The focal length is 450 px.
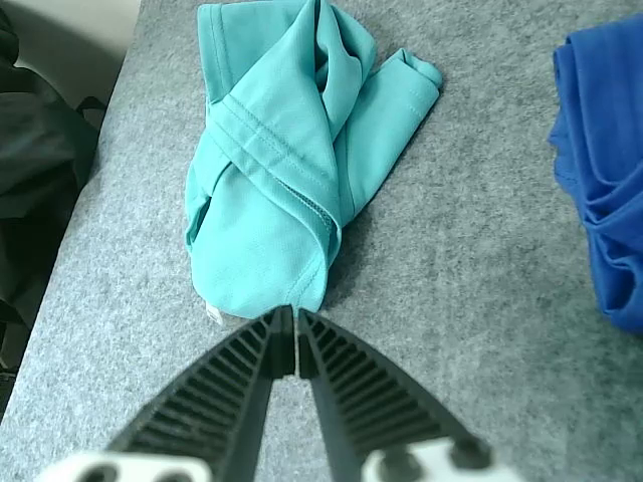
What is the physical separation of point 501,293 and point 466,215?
4.3cm

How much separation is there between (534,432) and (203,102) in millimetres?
342

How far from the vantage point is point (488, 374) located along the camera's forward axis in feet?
0.627

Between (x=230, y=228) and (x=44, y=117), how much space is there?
0.294 m

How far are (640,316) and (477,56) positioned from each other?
0.161 metres

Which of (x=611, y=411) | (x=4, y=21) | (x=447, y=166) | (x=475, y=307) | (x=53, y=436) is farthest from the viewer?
(x=4, y=21)

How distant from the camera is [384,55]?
0.950ft

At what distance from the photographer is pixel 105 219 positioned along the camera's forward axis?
41.1cm

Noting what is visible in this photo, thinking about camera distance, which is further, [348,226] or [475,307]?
[348,226]

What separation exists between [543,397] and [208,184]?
0.689ft

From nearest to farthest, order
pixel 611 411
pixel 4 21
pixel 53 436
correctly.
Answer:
pixel 611 411 < pixel 53 436 < pixel 4 21

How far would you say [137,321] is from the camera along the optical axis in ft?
1.093

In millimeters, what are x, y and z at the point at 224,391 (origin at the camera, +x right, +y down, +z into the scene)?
(-20, 31, 94)

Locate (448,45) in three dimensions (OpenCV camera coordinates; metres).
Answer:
(0.075, -0.114, 0.264)

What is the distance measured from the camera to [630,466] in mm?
156

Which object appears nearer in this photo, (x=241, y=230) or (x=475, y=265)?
(x=475, y=265)

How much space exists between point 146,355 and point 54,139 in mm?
245

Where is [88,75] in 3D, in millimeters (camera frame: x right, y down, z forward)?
(-333, -240, 657)

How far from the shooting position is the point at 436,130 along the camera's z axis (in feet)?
0.814

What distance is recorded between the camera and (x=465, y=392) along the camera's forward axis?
194mm

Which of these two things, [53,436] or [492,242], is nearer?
[492,242]

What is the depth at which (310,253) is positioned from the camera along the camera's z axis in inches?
9.18

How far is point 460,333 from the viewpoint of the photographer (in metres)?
0.203
